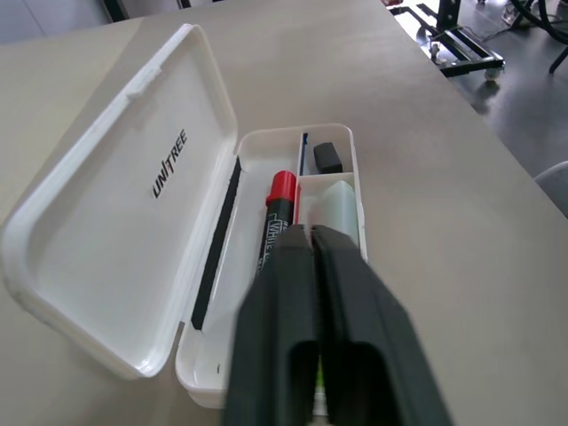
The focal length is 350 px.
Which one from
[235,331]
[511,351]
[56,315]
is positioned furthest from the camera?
[511,351]

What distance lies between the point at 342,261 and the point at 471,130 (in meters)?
0.25

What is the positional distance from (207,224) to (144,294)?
0.201ft

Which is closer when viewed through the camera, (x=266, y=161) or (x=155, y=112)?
(x=155, y=112)

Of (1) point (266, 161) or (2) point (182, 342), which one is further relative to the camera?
(1) point (266, 161)

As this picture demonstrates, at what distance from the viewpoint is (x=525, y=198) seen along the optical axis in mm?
211

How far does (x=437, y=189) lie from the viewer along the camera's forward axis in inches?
8.93

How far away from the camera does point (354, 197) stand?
20.0 centimetres

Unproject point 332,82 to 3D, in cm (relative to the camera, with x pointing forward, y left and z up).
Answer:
(35.6, -5.0, 13.6)

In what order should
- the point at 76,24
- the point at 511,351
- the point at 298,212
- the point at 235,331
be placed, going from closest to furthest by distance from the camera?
the point at 235,331
the point at 511,351
the point at 298,212
the point at 76,24

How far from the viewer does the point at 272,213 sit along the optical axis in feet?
0.65

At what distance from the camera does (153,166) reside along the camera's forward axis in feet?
0.50

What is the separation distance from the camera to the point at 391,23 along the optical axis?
1.497ft

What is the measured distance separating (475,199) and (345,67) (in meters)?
0.23

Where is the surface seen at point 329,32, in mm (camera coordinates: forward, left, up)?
(463, -62, 243)

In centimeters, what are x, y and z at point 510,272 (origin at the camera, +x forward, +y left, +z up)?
(17.4, -11.4, -2.9)

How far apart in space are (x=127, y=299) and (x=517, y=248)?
0.626 ft

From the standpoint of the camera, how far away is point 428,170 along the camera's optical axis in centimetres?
24.1

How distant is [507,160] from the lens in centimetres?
23.8

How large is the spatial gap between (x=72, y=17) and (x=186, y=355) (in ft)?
3.49

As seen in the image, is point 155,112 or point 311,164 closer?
point 155,112

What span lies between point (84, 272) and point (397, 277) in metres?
0.14

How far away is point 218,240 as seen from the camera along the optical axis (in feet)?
0.64
